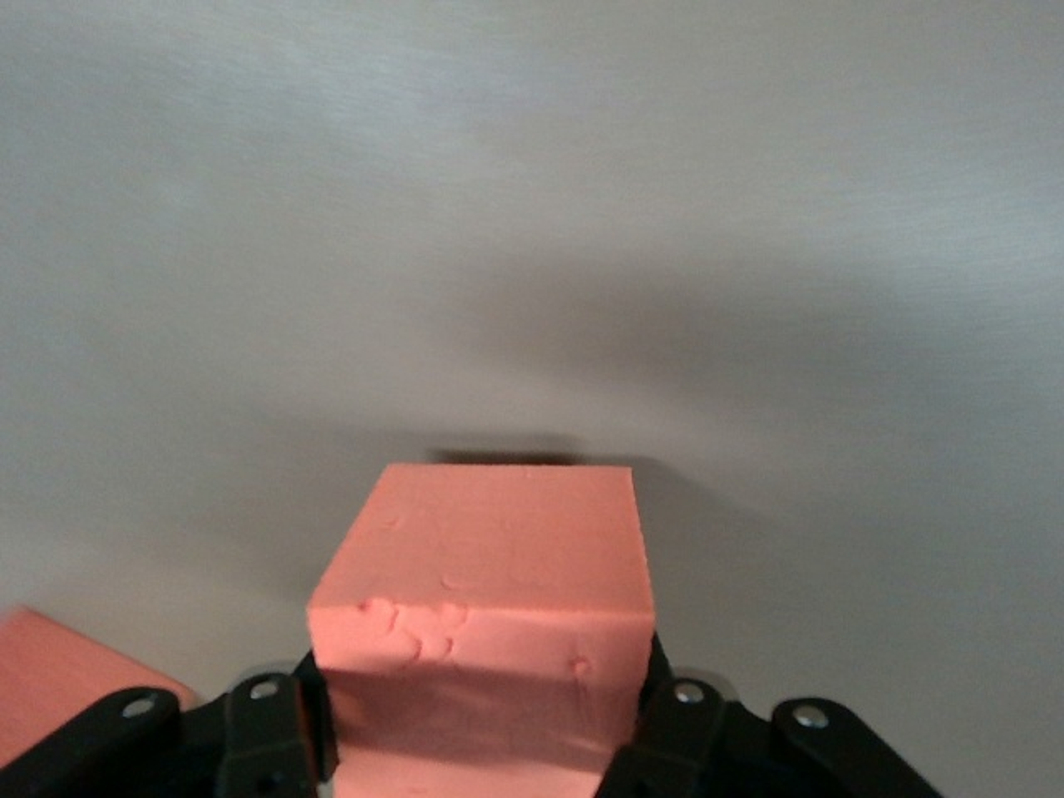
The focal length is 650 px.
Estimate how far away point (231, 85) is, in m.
0.160
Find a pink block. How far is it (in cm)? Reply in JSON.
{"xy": [482, 610], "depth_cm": 10.9}
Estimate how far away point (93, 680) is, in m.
0.207
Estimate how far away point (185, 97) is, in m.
0.161
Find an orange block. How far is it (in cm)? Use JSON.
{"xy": [57, 672], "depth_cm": 20.3}
